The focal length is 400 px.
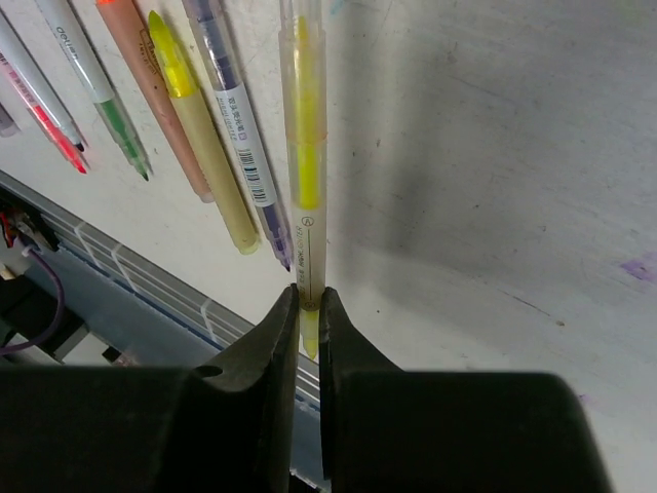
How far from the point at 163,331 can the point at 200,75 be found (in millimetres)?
385

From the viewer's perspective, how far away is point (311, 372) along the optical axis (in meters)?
0.304

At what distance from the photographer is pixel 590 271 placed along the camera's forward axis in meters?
0.114

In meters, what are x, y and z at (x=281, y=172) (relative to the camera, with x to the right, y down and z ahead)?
(-0.018, -0.031, 0.154)

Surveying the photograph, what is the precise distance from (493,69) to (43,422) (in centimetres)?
10.0

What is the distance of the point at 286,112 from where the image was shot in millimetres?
102

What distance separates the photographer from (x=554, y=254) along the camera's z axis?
4.57 inches

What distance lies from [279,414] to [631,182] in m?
0.098

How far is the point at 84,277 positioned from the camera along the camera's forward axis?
19.05 inches

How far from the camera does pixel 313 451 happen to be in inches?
19.86

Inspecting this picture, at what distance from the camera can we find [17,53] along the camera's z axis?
0.607ft

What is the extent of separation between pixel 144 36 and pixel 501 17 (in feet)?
0.374

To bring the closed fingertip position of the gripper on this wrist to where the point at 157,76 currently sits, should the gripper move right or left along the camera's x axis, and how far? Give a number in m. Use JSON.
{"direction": "left", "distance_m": 0.055}

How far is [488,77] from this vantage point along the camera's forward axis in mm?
92

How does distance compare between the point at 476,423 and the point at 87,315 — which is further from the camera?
the point at 87,315

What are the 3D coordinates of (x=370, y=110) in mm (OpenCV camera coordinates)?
(12, -41, 115)

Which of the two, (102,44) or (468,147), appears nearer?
(468,147)

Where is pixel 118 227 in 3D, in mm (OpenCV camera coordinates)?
(-156, -19, 296)

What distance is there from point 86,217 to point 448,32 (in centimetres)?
31.9

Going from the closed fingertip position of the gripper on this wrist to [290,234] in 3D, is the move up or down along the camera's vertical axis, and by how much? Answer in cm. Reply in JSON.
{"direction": "up", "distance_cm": 2.4}

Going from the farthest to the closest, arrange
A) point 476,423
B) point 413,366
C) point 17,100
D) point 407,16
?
point 17,100 > point 413,366 > point 407,16 > point 476,423

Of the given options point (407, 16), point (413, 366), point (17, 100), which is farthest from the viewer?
point (17, 100)

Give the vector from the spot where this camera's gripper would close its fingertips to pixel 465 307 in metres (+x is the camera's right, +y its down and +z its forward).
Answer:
(0.059, 0.005, 0.004)

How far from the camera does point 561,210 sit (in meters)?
0.105

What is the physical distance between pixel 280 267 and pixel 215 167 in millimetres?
66

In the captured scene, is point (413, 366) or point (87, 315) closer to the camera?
point (413, 366)

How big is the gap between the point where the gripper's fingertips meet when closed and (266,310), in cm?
11.6
